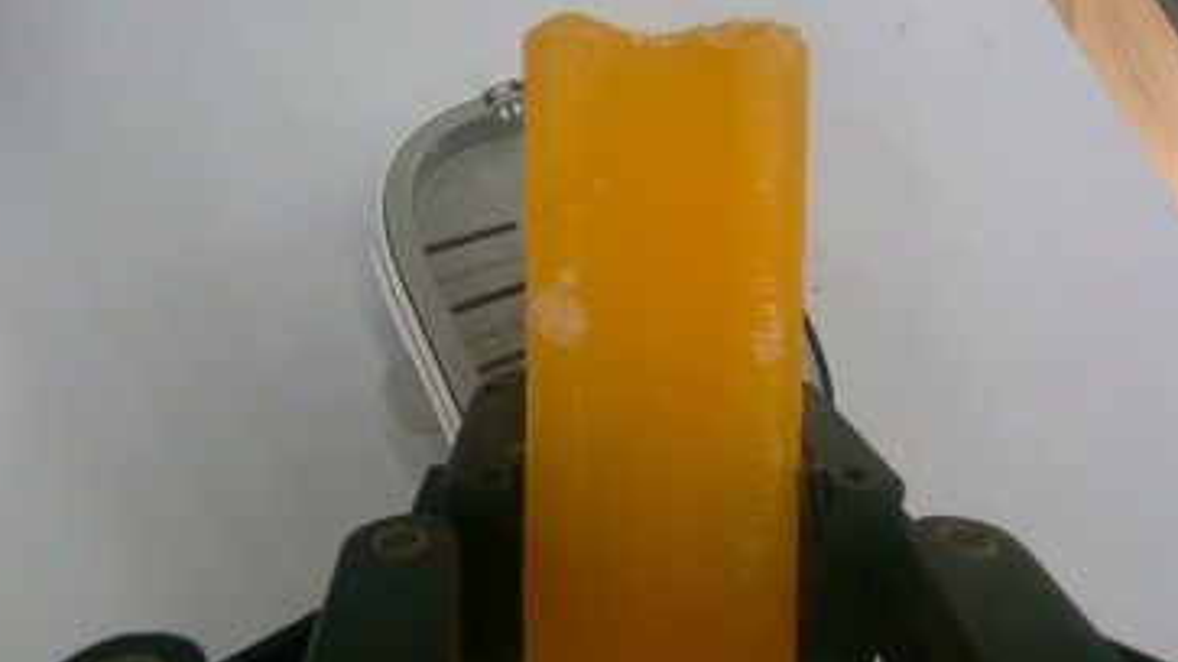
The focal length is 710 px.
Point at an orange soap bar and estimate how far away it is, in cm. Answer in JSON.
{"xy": [663, 118], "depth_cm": 7.3}
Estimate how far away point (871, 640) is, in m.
0.078
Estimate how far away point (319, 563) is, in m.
0.203
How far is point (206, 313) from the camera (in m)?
0.209
